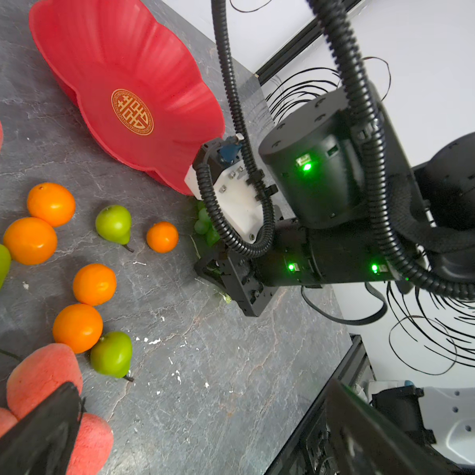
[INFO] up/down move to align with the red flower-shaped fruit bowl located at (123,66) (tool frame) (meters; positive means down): -0.122
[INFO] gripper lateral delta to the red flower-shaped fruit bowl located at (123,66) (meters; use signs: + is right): -0.101
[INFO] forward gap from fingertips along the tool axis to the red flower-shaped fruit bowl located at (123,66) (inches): 13.7
